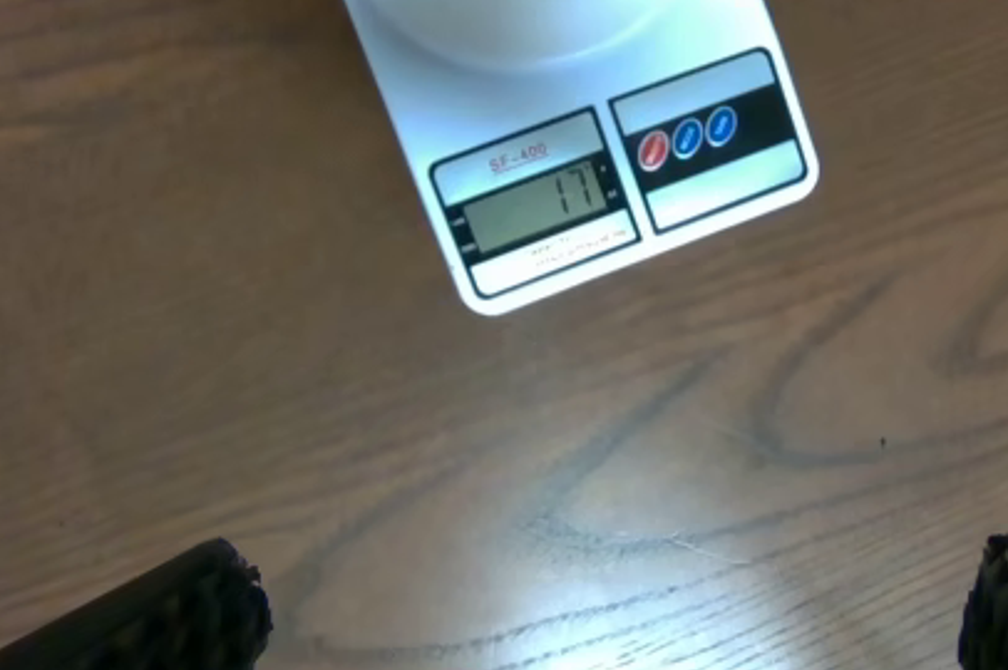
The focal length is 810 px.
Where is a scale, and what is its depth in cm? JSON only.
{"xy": [584, 80], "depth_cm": 30.8}
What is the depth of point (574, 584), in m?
0.33
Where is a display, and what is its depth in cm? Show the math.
Position in the image: (552, 199)
Endpoints: (473, 230), (596, 184)
Span in pixels = √((596 − 473)² + (230 − 184)²) = 131 px
Real span ≈ 5.0 cm
Distance from the camera = focal length × real span ÷ span in pixels = 810 × 5.0 ÷ 131 = 30.9 cm
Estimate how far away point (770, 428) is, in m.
0.34
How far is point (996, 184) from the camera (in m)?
0.35
